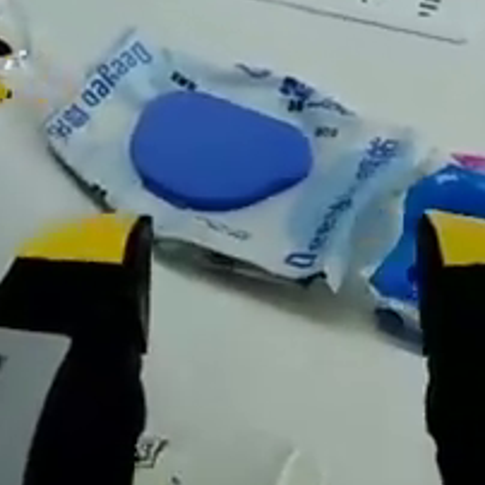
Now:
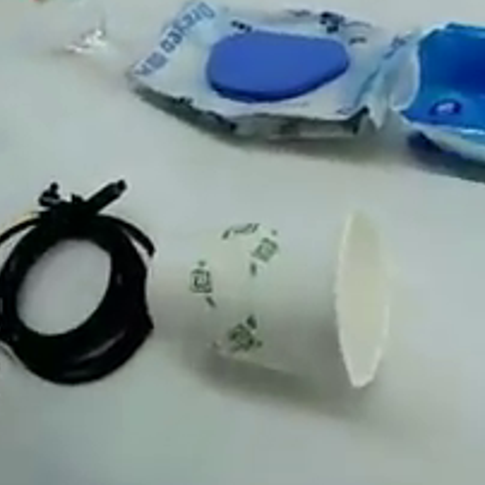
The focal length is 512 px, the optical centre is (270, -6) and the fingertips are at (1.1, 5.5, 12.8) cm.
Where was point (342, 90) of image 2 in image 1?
[296, 213]
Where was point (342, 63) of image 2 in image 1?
[301, 166]
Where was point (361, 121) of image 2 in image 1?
[315, 283]
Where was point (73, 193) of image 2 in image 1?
out of view
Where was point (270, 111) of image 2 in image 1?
[202, 237]
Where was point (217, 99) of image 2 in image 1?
[139, 193]
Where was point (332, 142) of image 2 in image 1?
[275, 287]
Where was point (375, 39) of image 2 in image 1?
[349, 135]
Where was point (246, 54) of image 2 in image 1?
[182, 128]
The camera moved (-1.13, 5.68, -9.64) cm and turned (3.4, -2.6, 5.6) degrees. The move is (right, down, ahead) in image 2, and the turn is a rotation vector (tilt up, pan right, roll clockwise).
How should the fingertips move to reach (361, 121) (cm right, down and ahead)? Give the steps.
Same point in image 1: (315, 283)
Lens distortion: too large to triangulate
Estimated depth ≈ 27.5 cm
Right of the camera ≈ 5.0 cm
Down from the camera ≈ 7.0 cm
From the fingertips = (right, down, depth) - fingertips = (5.0, 7.0, 27.5) - (1.1, 5.5, 12.8) = (3.9, 1.5, 14.7) cm
Between the fingers? no
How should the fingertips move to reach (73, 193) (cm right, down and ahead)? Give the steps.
Same point in image 1: out of view, so can't triangulate
Estimated depth ≈ 31.9 cm
Right of the camera ≈ -13.8 cm
Down from the camera ≈ 13.9 cm
From the fingertips = (right, down, depth) - fingertips = (-13.8, 13.9, 31.9) - (1.1, 5.5, 12.8) = (-14.9, 8.4, 19.1) cm
Between the fingers? no
